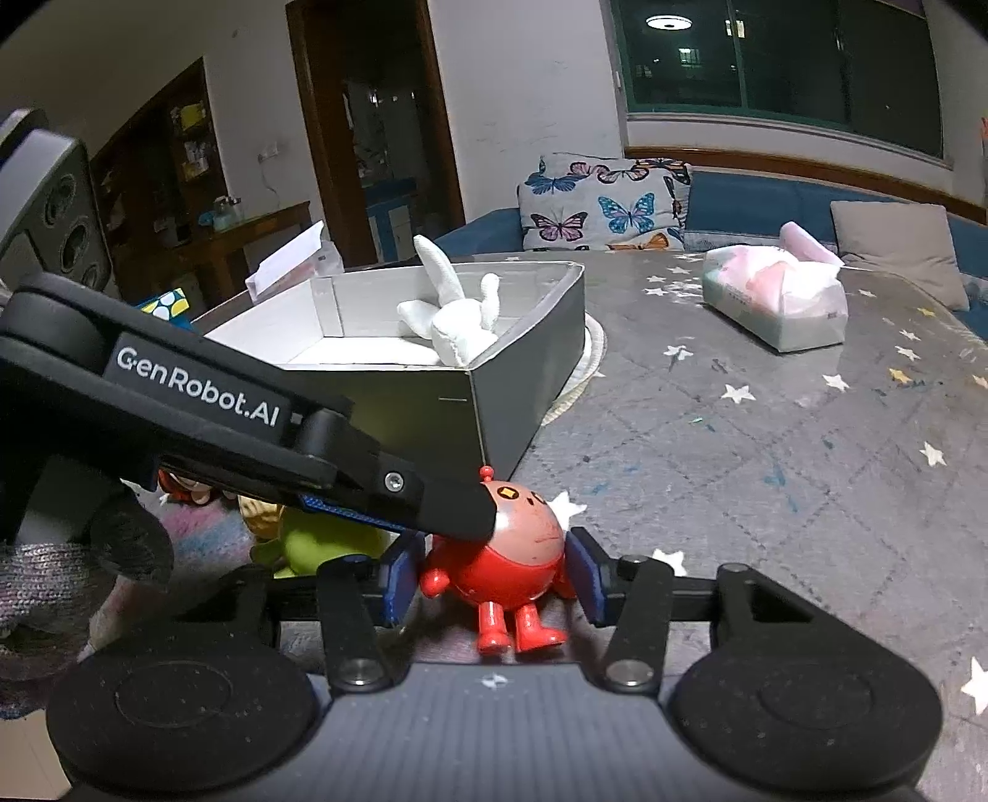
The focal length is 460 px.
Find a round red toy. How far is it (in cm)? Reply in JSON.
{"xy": [494, 556], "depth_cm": 13.0}
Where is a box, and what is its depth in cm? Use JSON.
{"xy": [525, 346], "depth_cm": 22.3}
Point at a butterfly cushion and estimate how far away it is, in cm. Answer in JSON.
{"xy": [606, 204], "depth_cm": 150.7}
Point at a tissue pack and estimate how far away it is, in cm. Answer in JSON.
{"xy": [778, 303], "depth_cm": 29.2}
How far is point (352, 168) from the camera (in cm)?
240.8
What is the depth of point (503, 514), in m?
0.136
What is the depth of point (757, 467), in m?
0.216
